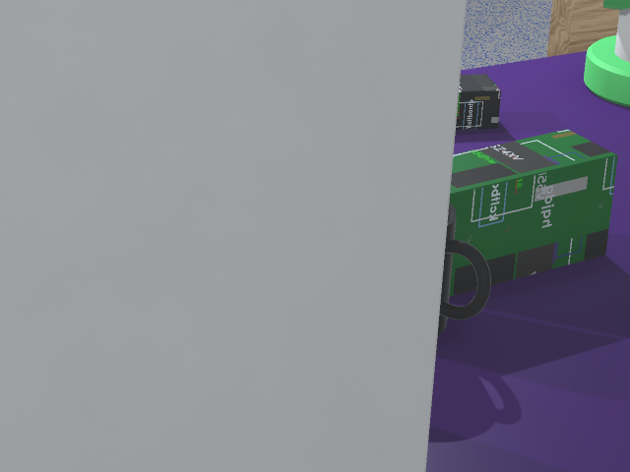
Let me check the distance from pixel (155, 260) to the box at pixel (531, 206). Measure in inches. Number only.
23.4
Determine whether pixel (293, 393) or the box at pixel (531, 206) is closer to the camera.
pixel (293, 393)
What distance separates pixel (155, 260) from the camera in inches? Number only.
41.1
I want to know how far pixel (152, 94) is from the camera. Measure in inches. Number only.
39.5
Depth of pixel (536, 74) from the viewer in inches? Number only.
79.7
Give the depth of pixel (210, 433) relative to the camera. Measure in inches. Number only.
43.5
